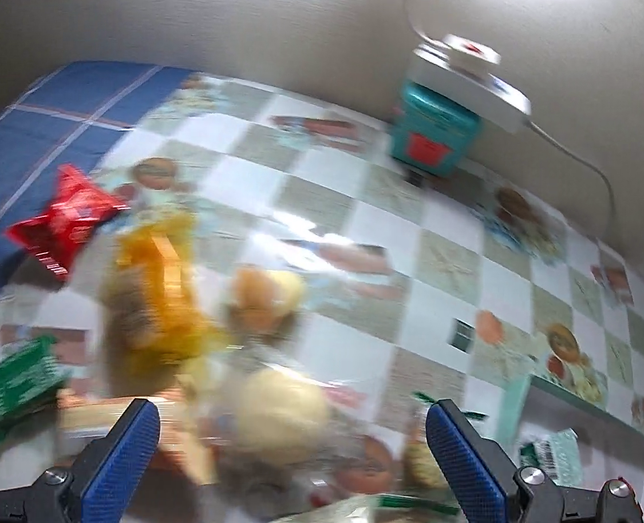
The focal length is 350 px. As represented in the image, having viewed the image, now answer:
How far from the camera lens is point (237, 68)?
0.39 metres

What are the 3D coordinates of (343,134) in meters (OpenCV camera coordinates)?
(0.025, -0.140, 0.370)

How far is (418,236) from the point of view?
309 millimetres

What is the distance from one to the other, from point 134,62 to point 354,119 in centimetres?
33.4

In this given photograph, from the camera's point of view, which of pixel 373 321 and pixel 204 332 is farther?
pixel 373 321

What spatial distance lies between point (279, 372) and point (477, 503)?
13.7 cm

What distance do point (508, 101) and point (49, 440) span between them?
0.45 meters

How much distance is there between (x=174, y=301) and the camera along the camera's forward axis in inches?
7.74

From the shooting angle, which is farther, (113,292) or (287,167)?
(287,167)

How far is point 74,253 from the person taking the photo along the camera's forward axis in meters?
0.22

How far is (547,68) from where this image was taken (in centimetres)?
27.3

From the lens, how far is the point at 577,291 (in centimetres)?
32.7

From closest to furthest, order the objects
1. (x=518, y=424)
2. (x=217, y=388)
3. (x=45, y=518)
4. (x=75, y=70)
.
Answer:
(x=45, y=518)
(x=217, y=388)
(x=518, y=424)
(x=75, y=70)

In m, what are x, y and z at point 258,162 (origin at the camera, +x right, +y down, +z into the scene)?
(-0.058, -0.095, 0.322)

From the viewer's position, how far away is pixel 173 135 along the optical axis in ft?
1.06

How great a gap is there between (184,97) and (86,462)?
0.40 m

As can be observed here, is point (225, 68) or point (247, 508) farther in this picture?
point (225, 68)

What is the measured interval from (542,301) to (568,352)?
0.194 ft

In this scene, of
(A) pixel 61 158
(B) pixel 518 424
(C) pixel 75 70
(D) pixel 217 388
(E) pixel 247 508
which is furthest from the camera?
(C) pixel 75 70

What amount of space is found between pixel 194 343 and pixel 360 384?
4.50 inches

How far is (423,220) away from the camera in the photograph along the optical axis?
1.059 ft

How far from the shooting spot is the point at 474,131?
300mm

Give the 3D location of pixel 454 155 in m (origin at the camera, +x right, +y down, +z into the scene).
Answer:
(0.137, -0.111, 0.333)
